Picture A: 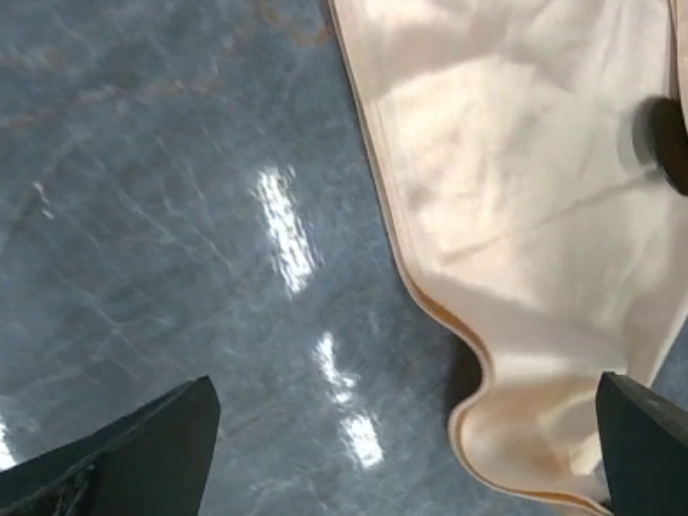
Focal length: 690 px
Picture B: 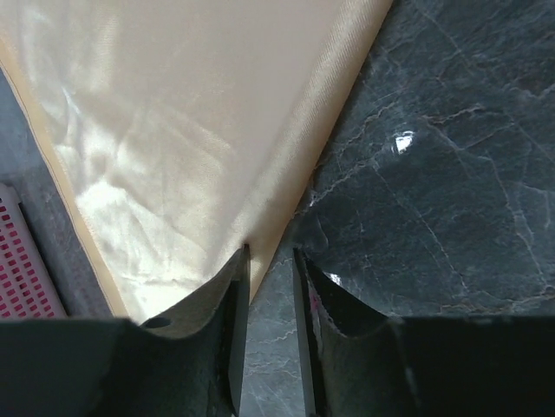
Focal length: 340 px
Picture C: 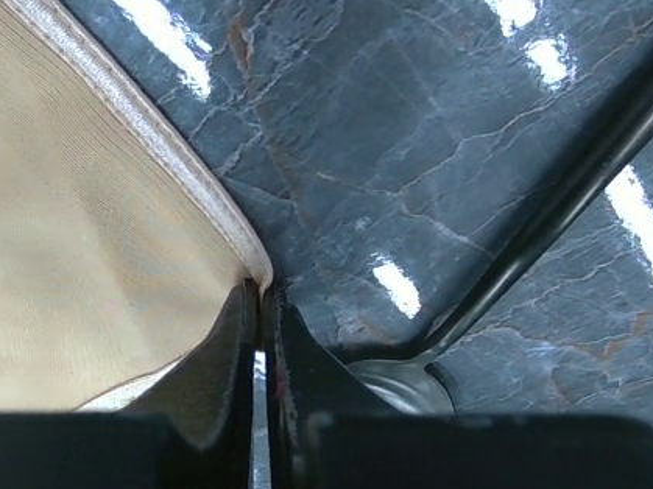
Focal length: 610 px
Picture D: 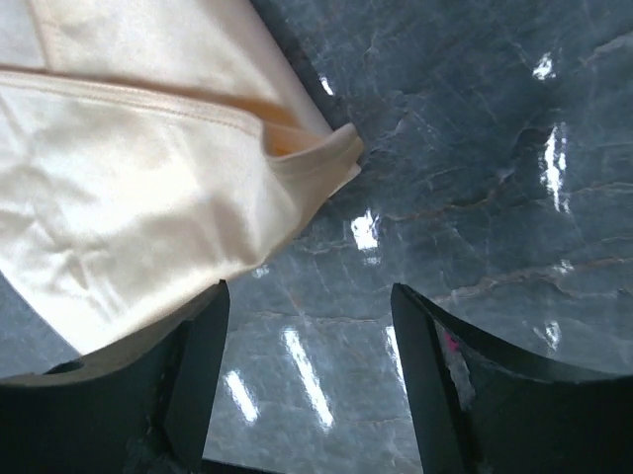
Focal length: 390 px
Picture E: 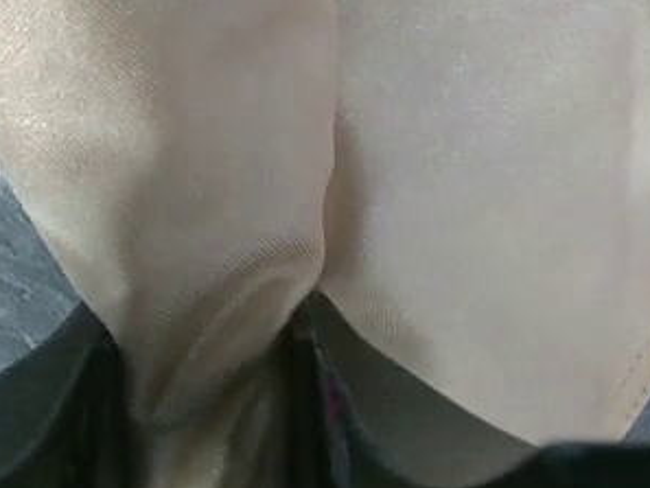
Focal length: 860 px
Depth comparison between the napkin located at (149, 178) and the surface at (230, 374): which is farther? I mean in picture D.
the surface at (230, 374)
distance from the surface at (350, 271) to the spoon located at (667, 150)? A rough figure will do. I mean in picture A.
177 mm
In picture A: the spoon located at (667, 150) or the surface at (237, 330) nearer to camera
the surface at (237, 330)
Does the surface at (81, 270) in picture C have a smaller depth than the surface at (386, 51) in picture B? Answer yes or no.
no
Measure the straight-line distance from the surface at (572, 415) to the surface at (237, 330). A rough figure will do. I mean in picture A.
185 mm
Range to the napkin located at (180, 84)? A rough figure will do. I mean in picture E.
104 mm
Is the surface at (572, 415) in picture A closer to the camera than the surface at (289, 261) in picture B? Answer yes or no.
no
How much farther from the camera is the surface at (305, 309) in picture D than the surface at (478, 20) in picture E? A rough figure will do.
47 mm
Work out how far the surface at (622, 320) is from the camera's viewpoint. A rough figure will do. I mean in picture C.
156 mm
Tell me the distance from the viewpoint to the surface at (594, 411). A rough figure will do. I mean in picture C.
187 mm
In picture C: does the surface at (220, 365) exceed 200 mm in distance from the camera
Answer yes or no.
no
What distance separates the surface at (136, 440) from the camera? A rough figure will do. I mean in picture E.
118 mm
